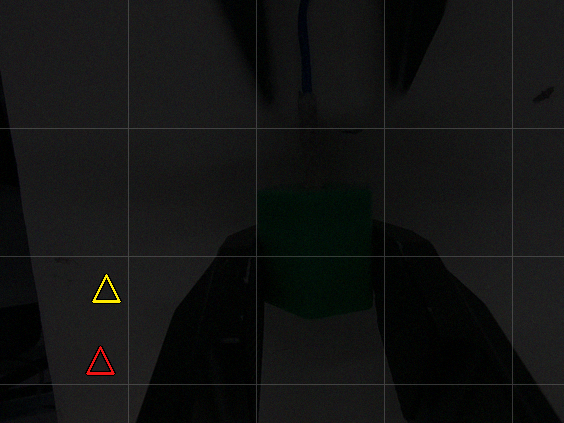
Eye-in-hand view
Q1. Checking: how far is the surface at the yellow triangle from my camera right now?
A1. 113 mm.

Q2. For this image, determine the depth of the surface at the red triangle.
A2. 117 mm.

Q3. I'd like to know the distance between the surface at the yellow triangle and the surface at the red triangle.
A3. 26 mm.

